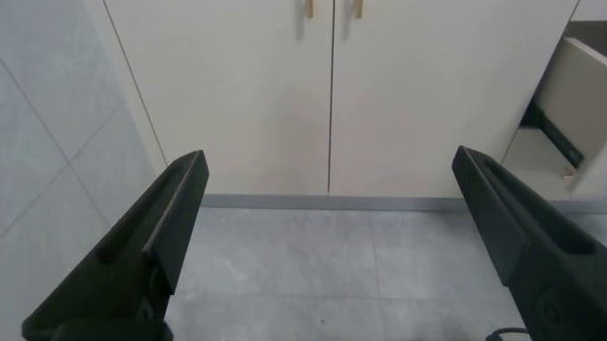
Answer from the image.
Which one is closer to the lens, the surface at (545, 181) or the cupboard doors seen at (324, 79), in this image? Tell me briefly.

The cupboard doors seen at (324, 79), it seems.

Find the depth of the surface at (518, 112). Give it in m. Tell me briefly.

0.701 meters from the camera.

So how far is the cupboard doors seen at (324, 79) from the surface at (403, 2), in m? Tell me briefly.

Estimated: 0.193 meters.

